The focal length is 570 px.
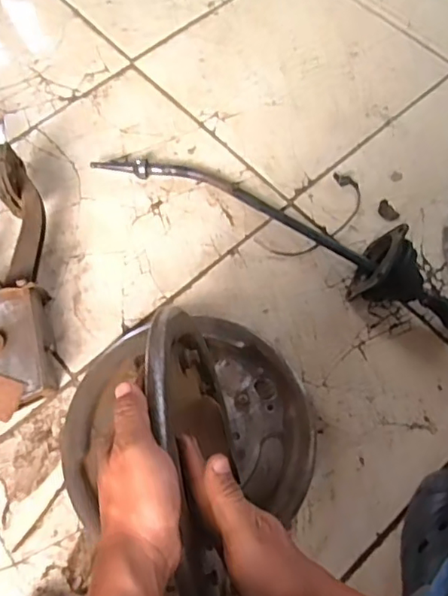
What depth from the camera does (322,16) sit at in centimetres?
95.8

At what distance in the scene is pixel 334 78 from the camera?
3.007 feet

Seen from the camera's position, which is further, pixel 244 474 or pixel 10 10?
pixel 10 10

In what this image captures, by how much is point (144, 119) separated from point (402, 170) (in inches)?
16.36

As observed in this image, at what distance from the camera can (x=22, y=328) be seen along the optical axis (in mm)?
718

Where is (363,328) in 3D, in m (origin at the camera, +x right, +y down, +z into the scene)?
(0.189, 0.042, 0.768)

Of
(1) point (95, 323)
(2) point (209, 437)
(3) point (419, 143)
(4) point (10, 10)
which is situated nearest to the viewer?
(2) point (209, 437)

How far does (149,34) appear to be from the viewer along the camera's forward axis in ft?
3.175

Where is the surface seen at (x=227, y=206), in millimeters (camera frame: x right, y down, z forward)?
(5, -138, 848)

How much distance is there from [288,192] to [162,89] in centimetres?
28.2

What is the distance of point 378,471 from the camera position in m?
0.693

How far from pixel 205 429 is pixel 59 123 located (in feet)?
2.085

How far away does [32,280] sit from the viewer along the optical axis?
74.3 cm

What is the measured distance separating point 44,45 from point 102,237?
15.61 inches

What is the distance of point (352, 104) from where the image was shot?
0.902m

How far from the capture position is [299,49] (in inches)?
36.90

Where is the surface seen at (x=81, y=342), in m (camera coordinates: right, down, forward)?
(-0.193, 0.060, 0.784)

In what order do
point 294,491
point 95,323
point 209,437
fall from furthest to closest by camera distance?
point 95,323 → point 294,491 → point 209,437

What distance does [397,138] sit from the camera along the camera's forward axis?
2.885ft

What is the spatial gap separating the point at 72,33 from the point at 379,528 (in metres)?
0.913

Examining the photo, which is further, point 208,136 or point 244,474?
point 208,136

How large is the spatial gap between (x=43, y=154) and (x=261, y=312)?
43.6 centimetres

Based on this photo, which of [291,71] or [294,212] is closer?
[294,212]
